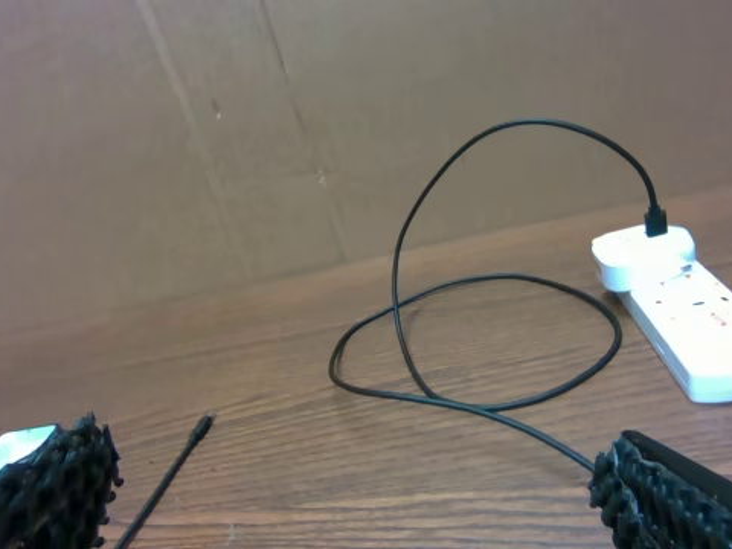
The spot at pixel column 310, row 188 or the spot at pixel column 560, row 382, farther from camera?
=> the spot at pixel column 310, row 188
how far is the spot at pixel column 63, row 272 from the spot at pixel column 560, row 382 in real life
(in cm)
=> about 71cm
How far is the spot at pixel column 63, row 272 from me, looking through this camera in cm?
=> about 74cm
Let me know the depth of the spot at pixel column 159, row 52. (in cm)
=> about 58cm
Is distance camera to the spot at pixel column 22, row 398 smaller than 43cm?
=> no
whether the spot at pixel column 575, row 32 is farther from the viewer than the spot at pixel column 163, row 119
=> no
